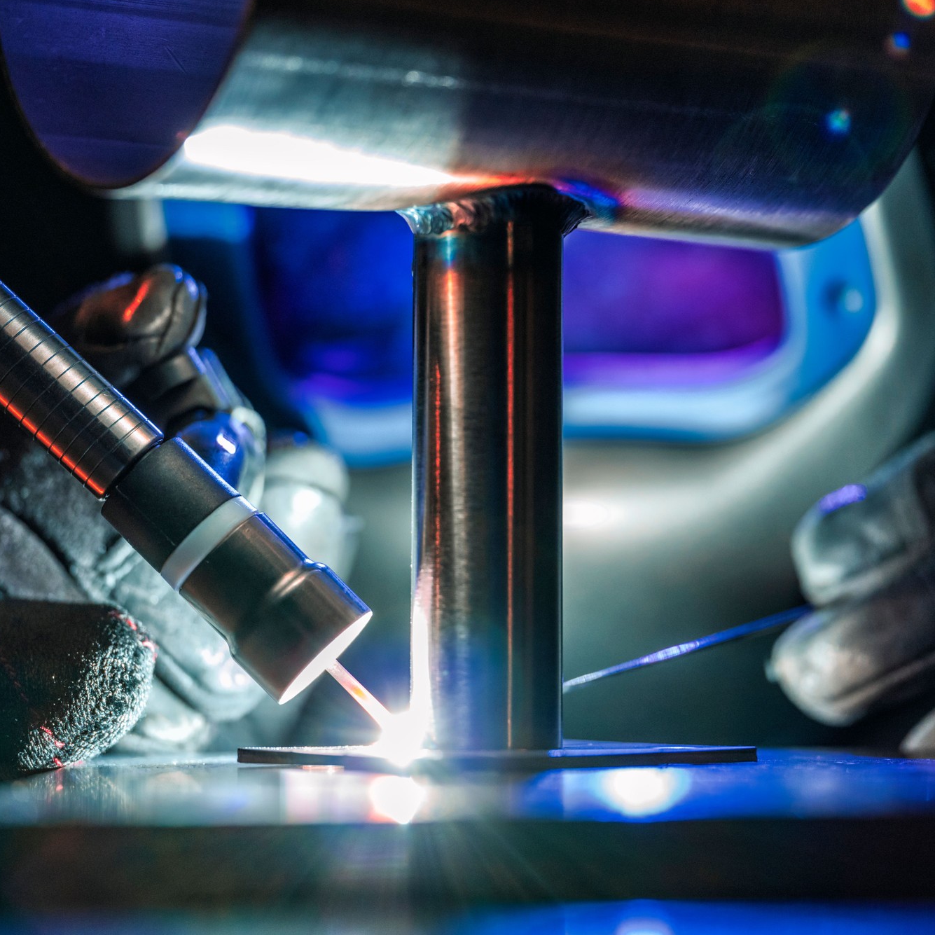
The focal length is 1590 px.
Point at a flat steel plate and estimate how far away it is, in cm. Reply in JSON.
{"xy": [494, 759], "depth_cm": 29.6}
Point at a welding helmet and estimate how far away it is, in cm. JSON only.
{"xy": [639, 414], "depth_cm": 55.6}
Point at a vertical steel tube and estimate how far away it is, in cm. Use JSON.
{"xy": [487, 468], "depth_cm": 31.5}
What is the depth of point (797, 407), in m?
0.557
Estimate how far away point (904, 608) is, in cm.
48.9
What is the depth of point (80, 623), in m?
0.342
